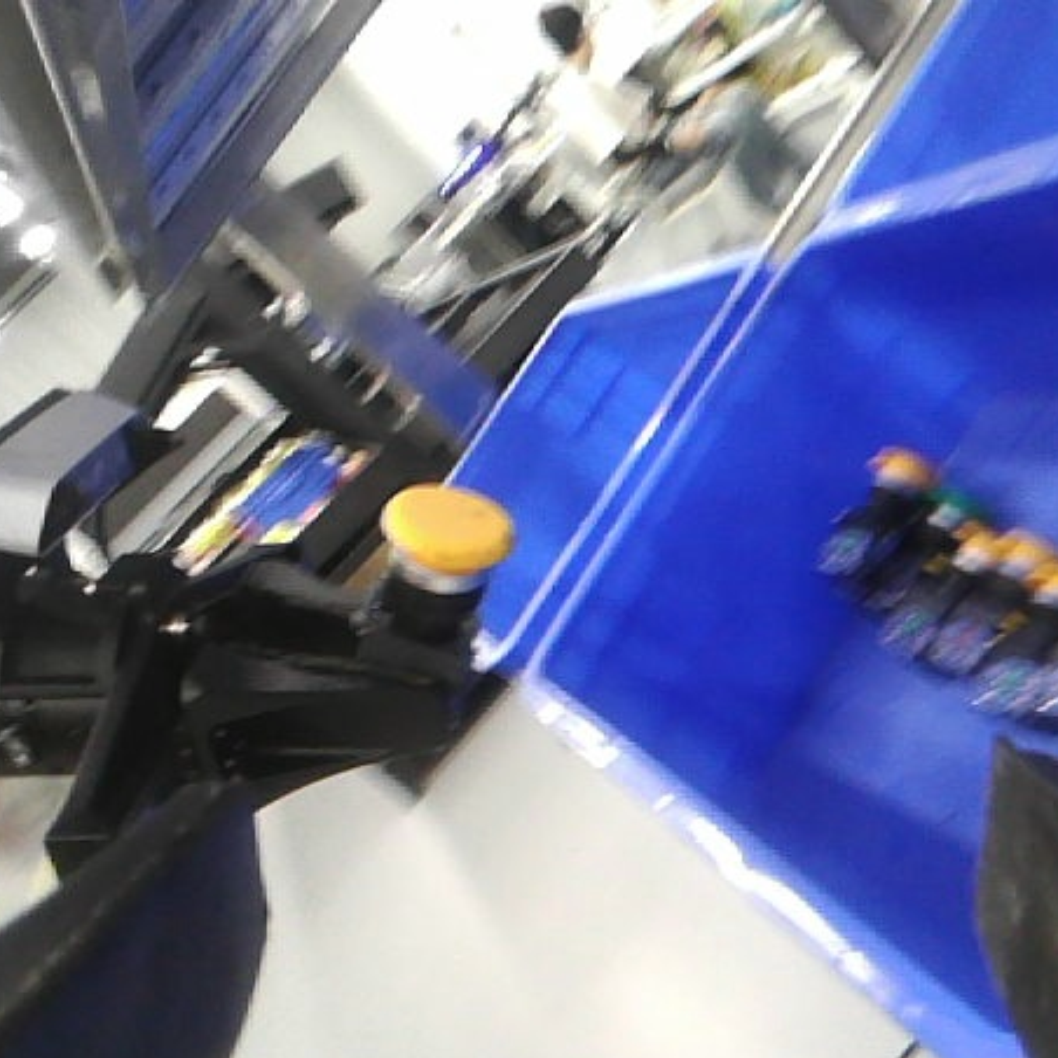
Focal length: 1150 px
Query: Along the camera's depth axis, is the blue box at pixel (560, 450) farther or closer than the yellow round cap at pixel (455, 532)?
Result: Farther
Query: Is the yellow round cap at pixel (455, 532) narrow enough to fit between fingers that open to 0.6 inches? Write 1 for yes and 0 for no.
Result: 0
